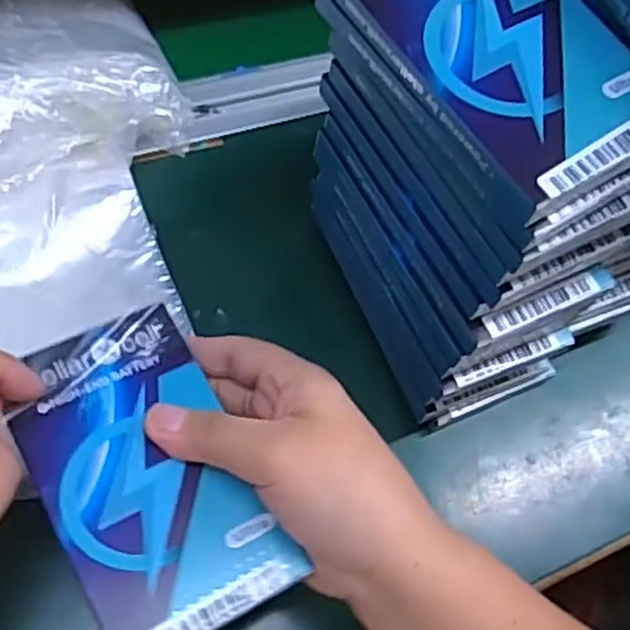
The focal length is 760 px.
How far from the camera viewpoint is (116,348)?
1.049 ft

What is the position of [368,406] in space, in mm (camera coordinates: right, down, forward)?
(28, 49, 390)

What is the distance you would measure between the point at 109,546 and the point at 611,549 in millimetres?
250

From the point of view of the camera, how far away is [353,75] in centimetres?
33.0

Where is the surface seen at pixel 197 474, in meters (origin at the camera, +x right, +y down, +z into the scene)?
(-0.046, 0.064, 0.298)

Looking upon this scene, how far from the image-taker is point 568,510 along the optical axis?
38.0 centimetres

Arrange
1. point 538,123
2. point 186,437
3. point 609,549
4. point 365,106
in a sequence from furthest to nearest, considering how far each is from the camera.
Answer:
point 609,549
point 365,106
point 186,437
point 538,123

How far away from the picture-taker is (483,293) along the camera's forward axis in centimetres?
30.1

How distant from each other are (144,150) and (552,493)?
279mm

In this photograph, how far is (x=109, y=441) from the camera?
30.1 centimetres

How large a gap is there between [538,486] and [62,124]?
0.30 metres

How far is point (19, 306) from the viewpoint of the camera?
37.0cm

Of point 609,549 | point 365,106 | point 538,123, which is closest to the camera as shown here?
point 538,123

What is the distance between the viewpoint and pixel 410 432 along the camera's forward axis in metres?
0.39

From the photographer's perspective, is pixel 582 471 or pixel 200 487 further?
pixel 582 471

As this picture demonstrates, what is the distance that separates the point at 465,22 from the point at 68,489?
228 millimetres

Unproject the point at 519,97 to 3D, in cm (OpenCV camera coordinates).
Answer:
(7.2, -7.6, 27.0)

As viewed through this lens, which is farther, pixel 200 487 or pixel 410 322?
pixel 410 322

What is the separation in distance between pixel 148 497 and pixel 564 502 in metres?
0.21

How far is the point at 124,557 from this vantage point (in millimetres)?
277

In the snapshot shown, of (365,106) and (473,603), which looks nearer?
(473,603)

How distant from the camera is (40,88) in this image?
379mm

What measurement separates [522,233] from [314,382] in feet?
0.32
